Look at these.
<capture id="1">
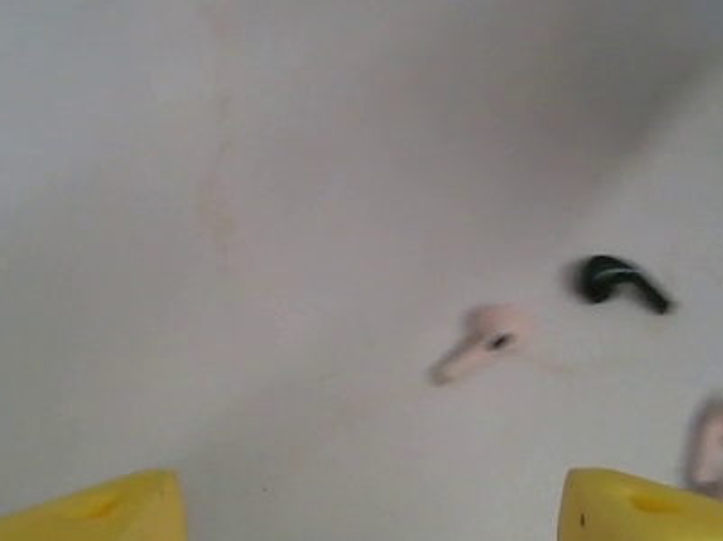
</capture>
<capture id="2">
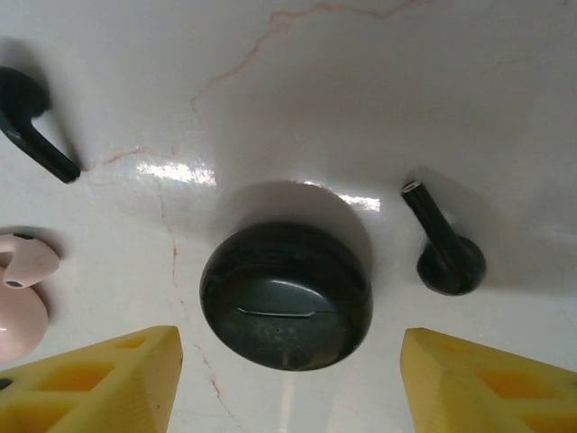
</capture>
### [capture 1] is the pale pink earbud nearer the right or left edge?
right

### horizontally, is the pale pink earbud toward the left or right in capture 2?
left

